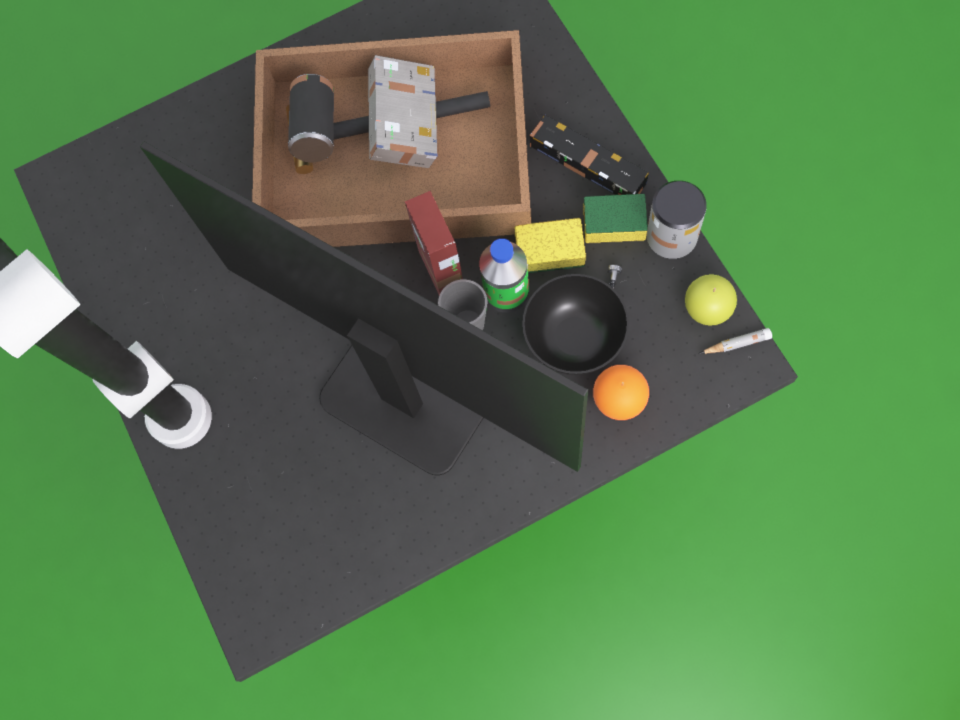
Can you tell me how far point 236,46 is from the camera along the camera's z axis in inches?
104.55

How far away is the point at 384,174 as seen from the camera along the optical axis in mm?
1679

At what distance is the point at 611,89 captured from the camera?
255.2cm

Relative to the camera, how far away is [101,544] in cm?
229.4

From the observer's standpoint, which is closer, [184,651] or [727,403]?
[727,403]

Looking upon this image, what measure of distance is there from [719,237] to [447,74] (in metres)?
0.918

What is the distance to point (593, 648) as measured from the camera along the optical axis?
216.5 centimetres

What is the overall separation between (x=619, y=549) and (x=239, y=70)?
1.168 meters

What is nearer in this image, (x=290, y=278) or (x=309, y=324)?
(x=290, y=278)

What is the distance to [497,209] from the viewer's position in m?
1.569

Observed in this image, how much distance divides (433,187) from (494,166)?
98 millimetres

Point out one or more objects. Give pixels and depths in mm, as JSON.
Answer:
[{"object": "can", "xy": [676, 219], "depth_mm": 1508}]

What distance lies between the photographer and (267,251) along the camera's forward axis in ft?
4.192

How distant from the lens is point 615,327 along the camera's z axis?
155.7cm

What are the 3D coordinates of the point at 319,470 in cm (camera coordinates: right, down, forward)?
(-22.4, 15.4, 154.4)

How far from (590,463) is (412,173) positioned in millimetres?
520

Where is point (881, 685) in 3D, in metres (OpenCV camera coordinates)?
(0.767, 0.621, 2.109)

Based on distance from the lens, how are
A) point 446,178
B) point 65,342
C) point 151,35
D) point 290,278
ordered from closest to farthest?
point 65,342 → point 290,278 → point 446,178 → point 151,35
